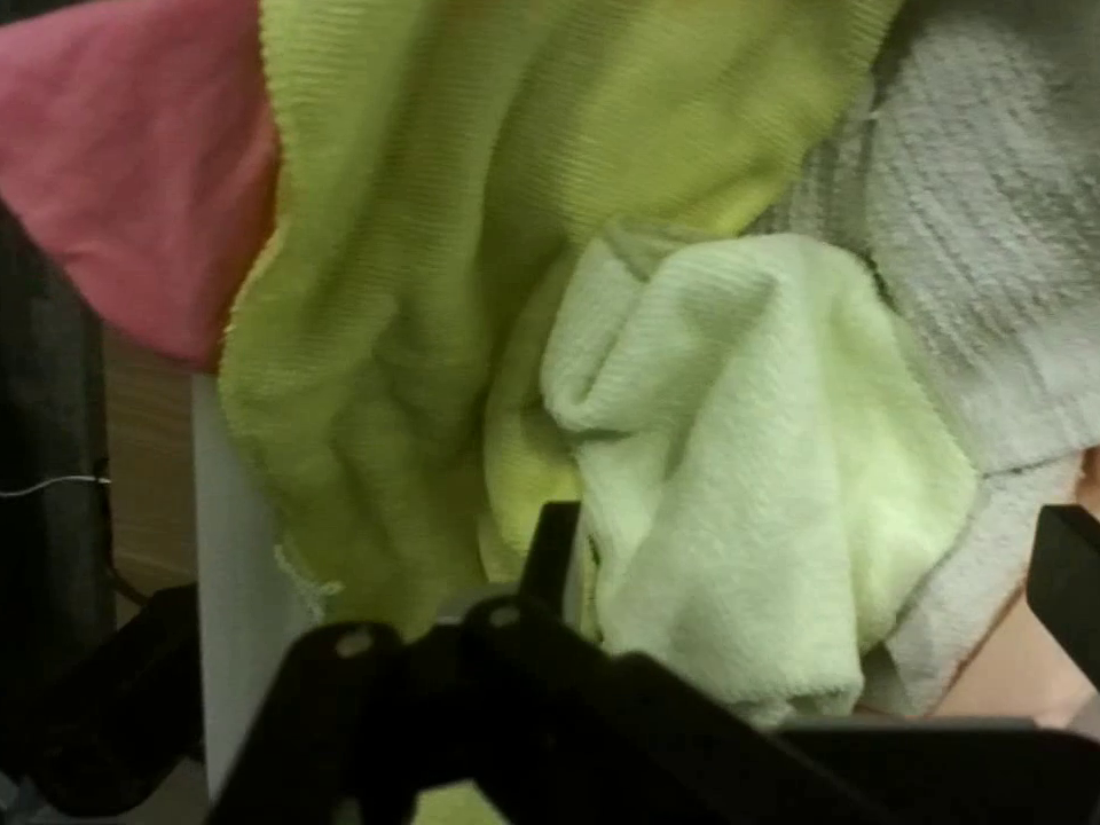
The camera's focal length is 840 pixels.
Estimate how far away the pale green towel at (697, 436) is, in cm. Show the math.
True span ≈ 10.7 cm
Opposite edges: (542, 361), (945, 556)
Apparent span = √((945 − 542)² + (556 − 361)²) = 448 px
Depth = focal length × true span ÷ apparent span = 840 × 10.7 ÷ 448 = 20.1 cm
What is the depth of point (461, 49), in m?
0.18
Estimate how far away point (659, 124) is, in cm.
19.4
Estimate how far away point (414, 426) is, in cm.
23.4
